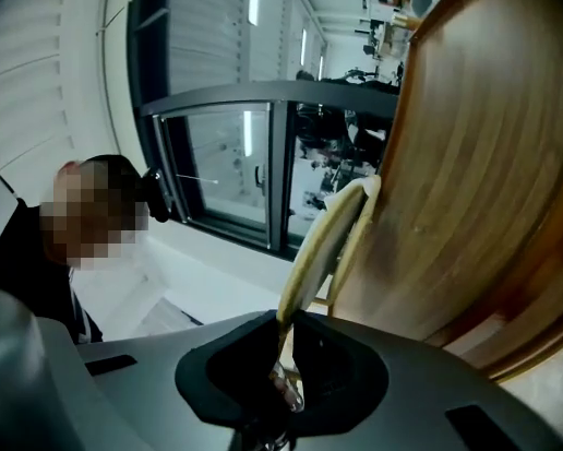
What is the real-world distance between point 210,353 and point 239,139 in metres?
0.98

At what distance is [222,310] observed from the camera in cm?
157.7

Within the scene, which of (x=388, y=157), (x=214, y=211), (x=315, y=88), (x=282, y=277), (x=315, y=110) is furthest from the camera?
(x=214, y=211)

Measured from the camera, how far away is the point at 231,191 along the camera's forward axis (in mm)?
1126

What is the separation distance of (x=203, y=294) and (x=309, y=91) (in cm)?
172.2

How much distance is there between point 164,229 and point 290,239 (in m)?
1.07

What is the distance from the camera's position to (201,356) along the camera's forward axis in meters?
0.05

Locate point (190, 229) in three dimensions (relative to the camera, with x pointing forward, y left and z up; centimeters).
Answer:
(125.0, 74.2, -3.1)

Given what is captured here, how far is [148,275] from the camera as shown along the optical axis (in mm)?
1917

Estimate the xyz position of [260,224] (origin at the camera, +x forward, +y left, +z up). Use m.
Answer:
(1.239, 0.160, 0.009)

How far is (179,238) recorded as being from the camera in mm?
1173

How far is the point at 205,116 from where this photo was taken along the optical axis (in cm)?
83.5

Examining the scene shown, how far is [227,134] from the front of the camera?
33.93 inches

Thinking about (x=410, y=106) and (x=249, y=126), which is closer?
(x=410, y=106)

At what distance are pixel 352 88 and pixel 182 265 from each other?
4.952 feet

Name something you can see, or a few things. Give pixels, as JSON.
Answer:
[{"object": "slipper", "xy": [322, 249]}]

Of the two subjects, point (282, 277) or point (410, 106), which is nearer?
point (410, 106)

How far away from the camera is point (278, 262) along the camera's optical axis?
1048 millimetres
